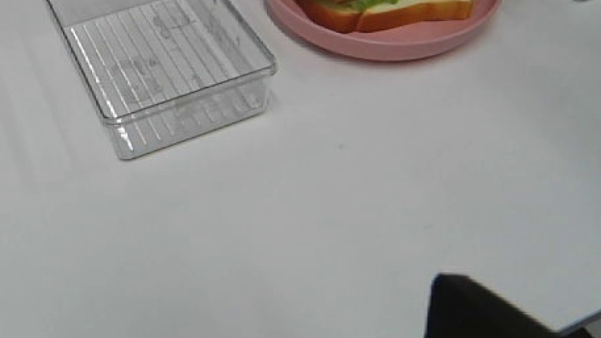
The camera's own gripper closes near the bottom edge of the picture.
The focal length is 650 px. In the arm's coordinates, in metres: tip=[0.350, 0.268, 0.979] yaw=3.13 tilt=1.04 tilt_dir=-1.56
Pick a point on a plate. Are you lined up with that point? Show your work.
Plate: pixel (395, 44)
Spot straight below the gripper: below the image
Error right in the image ≈ 0.145 m
Error up in the image ≈ 0.339 m
Image right, in the arm's axes = (cos(yaw), sin(yaw)) = (cos(3.13), sin(3.13)) = (-1.000, 0.012)
Image up, in the arm's axes = (-sin(yaw), cos(yaw)) = (-0.012, -1.000)
Move = error right × image right + error up × image up = 0.145 × (-1.000, 0.012) + 0.339 × (-0.012, -1.000) = (-0.149, -0.337) m
New position = tip + move = (0.350, 0.268) + (-0.149, -0.337) = (0.201, -0.069) m
Distance to move = √((-0.149)² + (-0.337)²) = 0.368 m
Lined up (within 0.02 m)? 0.368 ≥ 0.02, so no
